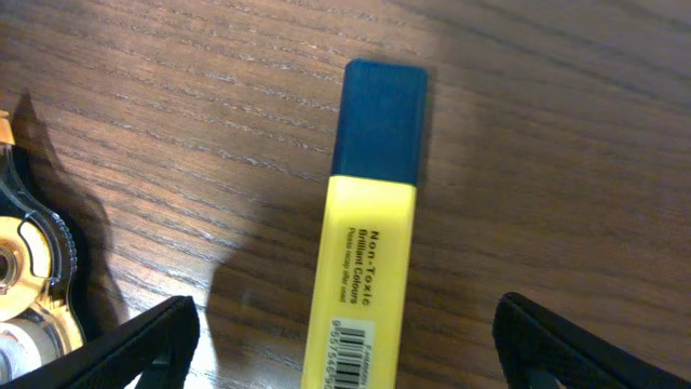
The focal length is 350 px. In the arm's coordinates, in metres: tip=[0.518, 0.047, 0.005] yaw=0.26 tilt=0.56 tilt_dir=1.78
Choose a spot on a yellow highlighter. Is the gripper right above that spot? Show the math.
Yellow highlighter: at (353, 335)
Spot straight below the gripper: (341, 321)
Error right in the picture ≈ 0.003 m
Error up in the picture ≈ -0.003 m
Picture right, in the arm's axes = (cos(yaw), sin(yaw)) = (cos(0.26), sin(0.26)) = (0.966, 0.257)
Picture up, in the arm's axes = (-sin(yaw), cos(yaw)) = (-0.257, 0.966)
Move = error right × picture right + error up × picture up = 0.003 × (0.966, 0.257) + (-0.003) × (-0.257, 0.966) = (0.004, -0.002) m
Goal = tip + move = (0.518, 0.047) + (0.004, -0.002) = (0.522, 0.045) m
Length of the move = √(0.004² + (-0.002)²) = 0.004 m
Lined up (within 0.02 m)? 0.004 < 0.02, so yes
